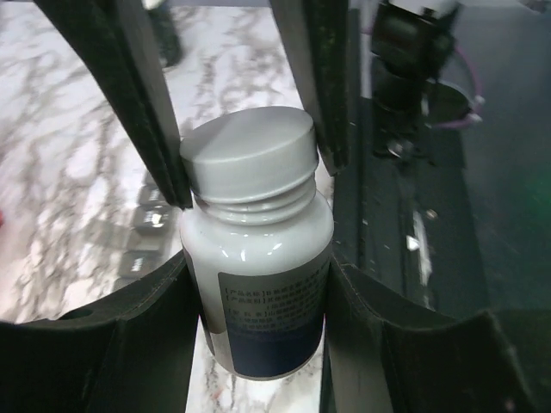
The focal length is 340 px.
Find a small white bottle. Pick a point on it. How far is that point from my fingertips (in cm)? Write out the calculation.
Where the fingertips would meet: pixel (263, 253), depth ≈ 14.9 cm
Small white bottle: pixel (256, 230), depth ≈ 9.8 cm
Forward = object depth − fingertip depth = 9.8 − 14.9 = -5.1 cm
Right of the fingertips ≈ 0.0 cm
Down from the fingertips ≈ -1.3 cm
Distance = √(forward² + right² + down²) = √((-5.1)² + 0.0² + (-1.3)²) = 5.3 cm
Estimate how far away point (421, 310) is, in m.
0.08
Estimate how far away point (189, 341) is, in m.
0.12
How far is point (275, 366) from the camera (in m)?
0.12
